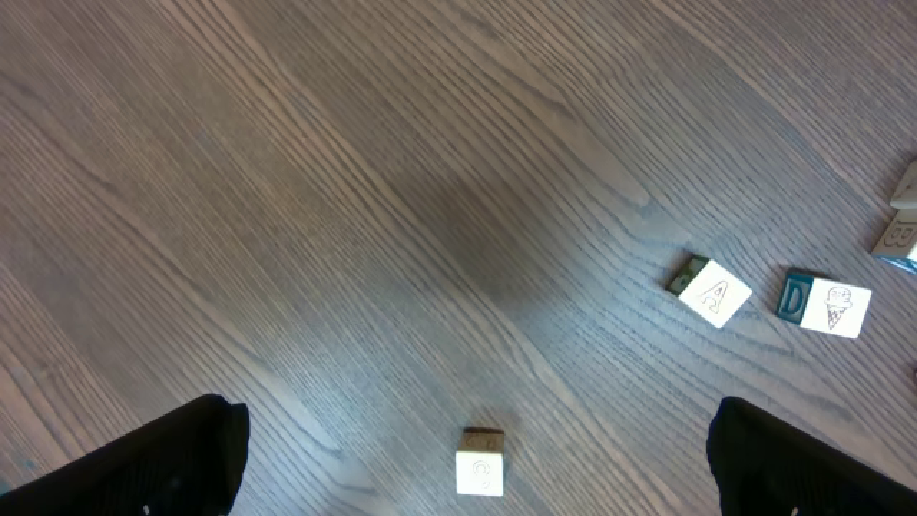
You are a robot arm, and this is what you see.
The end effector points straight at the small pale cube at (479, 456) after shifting 0.5 inches right and 6.9 inches down.
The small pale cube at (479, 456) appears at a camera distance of 11.9 inches.
